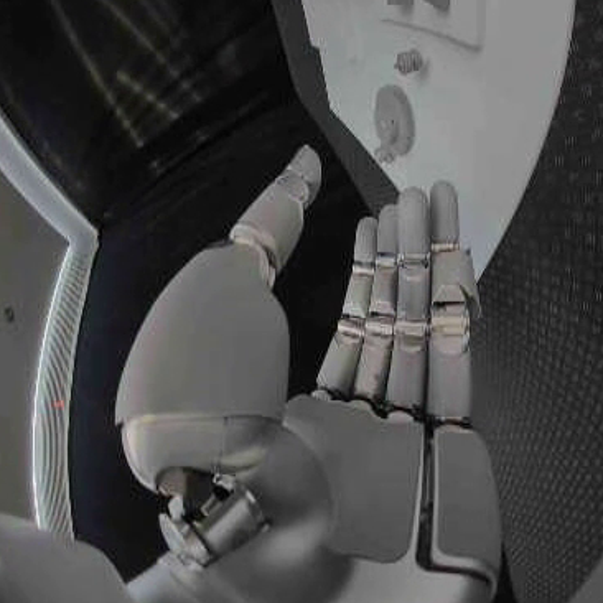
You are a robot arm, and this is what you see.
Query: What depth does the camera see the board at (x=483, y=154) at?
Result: 0.107 m.
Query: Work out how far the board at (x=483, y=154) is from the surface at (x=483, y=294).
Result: 0.108 m.
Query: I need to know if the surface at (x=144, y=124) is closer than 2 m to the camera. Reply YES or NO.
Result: YES.
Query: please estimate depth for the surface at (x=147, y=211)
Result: 1.164 m.
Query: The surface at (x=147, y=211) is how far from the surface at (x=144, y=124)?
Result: 0.425 m.
